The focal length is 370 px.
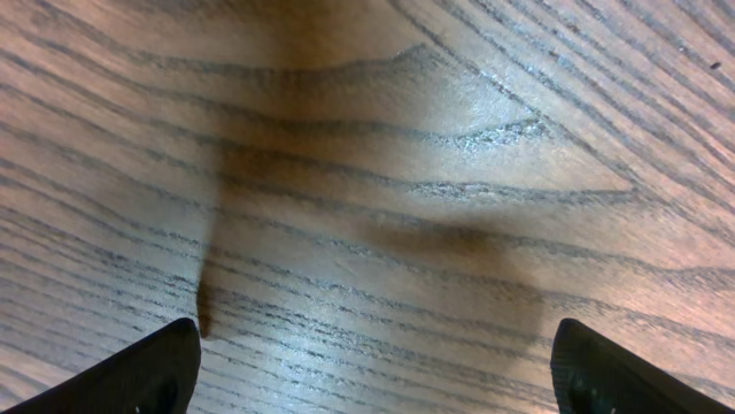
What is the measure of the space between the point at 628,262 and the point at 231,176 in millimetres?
106

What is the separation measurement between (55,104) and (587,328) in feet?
0.429

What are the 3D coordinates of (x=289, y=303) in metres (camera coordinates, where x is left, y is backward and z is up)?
(0.021, -0.100, -0.026)

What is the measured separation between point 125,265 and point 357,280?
6.0 cm

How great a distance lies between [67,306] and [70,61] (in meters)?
0.063

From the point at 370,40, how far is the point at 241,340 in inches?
3.34

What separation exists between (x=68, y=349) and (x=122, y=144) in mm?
62

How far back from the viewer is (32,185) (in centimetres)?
8.8

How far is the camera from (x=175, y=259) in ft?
0.312

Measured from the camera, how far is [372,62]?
82mm

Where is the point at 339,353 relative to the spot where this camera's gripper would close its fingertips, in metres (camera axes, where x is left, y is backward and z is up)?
(0.007, -0.011, -0.008)

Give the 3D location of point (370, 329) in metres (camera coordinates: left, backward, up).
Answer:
(0.000, -0.104, -0.034)

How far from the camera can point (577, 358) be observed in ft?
0.275

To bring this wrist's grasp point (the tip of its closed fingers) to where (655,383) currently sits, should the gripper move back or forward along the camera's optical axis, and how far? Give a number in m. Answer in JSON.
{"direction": "back", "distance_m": 0.032}

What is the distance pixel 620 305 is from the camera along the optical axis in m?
0.105

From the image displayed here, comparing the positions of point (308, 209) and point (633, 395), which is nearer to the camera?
point (633, 395)

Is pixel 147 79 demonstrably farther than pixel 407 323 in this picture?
No

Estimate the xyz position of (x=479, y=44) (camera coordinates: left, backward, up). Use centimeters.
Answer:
(-2.4, -8.2, 3.6)

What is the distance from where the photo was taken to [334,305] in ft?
0.332

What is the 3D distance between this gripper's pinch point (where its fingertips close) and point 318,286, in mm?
18

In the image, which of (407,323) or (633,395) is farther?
(407,323)

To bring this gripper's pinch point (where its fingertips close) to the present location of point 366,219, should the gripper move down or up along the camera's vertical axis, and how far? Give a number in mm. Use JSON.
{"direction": "up", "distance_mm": 31}

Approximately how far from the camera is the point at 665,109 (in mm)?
88

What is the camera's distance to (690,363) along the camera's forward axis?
112 millimetres

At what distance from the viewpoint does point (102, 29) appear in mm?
78
